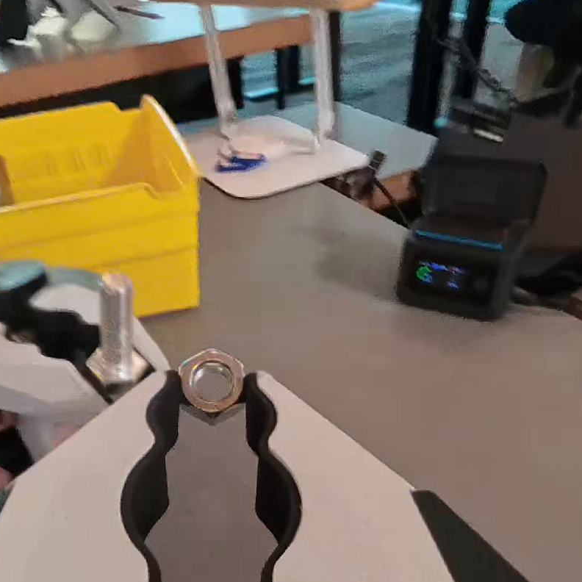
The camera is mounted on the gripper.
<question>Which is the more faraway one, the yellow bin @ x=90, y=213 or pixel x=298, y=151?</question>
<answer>I'd go with pixel x=298, y=151.</answer>
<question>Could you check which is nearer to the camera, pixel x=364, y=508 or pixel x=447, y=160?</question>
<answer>Pixel x=364, y=508 is closer to the camera.</answer>
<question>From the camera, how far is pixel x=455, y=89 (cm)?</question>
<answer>I'd estimate 263 centimeters.</answer>
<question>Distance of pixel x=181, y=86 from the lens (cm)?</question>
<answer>The camera is 84 centimeters from pixel x=181, y=86.</answer>
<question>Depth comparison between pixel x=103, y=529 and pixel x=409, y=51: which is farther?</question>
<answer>Pixel x=409, y=51 sits farther back.</answer>
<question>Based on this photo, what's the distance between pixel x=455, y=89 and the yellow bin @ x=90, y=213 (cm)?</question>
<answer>They're about 246 centimeters apart.</answer>
